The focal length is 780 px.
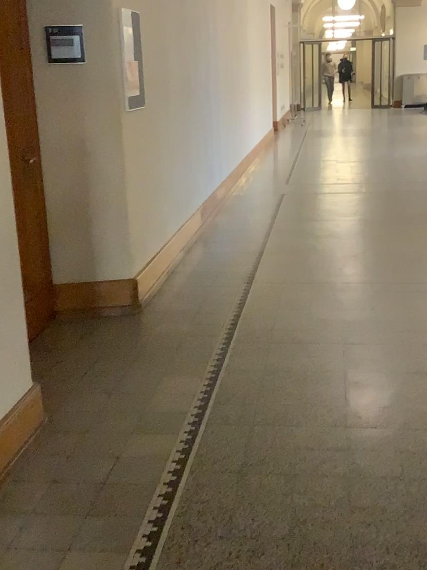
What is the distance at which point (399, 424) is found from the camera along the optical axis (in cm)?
326

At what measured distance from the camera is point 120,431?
3.30 metres

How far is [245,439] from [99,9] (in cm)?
265

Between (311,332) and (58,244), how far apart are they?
1.61 meters

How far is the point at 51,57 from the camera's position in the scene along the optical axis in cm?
447

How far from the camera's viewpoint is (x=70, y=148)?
4625mm

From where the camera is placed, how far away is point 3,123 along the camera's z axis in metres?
4.33

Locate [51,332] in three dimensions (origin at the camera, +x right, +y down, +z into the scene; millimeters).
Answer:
(-929, 271, 4533)

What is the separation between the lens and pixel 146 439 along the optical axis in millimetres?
3232

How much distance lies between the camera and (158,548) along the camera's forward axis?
250cm

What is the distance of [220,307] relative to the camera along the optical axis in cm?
491

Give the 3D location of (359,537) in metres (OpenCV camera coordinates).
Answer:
(0.46, 0.80, 2.51)

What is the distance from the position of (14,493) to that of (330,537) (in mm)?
1137

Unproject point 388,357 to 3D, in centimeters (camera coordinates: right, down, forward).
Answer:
(89, 37, 396)

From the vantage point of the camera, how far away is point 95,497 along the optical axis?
2.81 m
